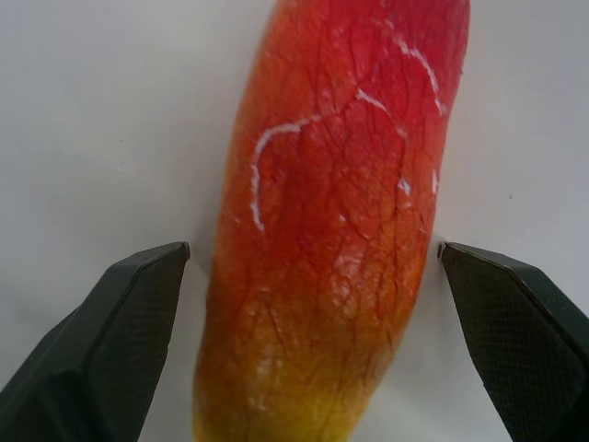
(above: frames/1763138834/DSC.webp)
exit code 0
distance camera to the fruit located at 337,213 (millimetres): 66
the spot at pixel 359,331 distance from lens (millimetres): 70
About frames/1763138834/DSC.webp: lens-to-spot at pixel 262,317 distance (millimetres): 67
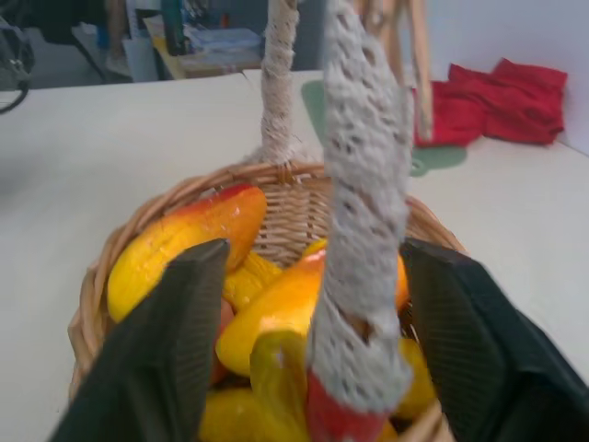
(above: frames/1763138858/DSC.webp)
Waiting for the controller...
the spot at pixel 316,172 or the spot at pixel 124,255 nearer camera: spot at pixel 124,255
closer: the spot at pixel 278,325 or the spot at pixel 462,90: spot at pixel 278,325
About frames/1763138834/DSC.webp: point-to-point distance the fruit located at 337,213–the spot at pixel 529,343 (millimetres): 43
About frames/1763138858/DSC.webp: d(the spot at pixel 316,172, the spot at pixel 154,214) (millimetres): 110
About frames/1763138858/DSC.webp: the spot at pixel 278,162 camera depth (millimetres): 248
